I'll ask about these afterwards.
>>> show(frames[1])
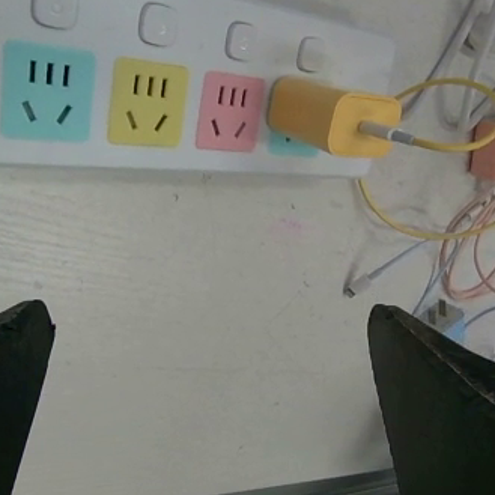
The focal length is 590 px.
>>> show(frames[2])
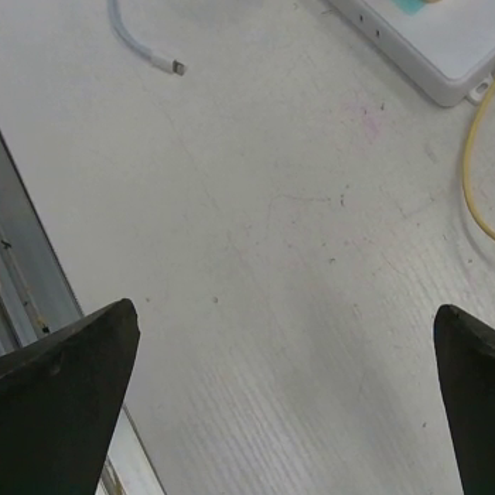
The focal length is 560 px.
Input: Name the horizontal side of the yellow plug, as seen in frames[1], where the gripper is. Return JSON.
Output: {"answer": "left"}
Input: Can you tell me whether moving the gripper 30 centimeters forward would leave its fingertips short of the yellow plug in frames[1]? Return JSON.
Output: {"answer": false}
